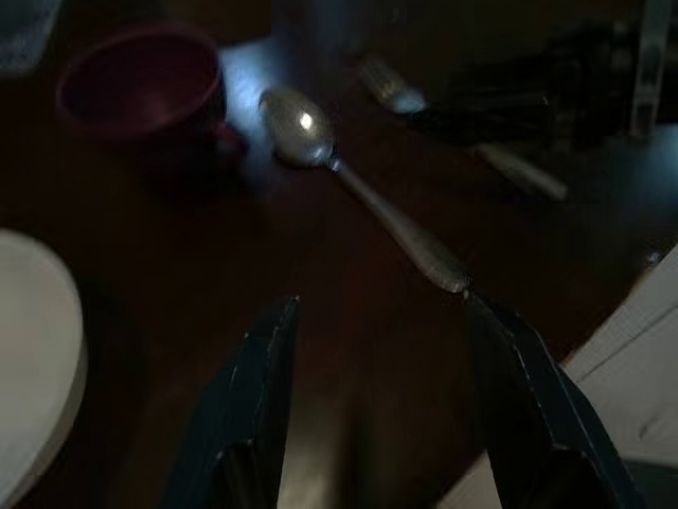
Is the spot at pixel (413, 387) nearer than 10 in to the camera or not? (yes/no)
yes
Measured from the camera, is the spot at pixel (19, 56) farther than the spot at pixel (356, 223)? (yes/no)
yes
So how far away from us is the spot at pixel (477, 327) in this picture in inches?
approximately 3.9 in
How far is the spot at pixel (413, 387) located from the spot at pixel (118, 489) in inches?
approximately 5.6 in
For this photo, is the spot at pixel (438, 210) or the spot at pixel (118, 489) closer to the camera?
the spot at pixel (118, 489)
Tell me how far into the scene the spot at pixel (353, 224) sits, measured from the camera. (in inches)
approximately 10.3 in
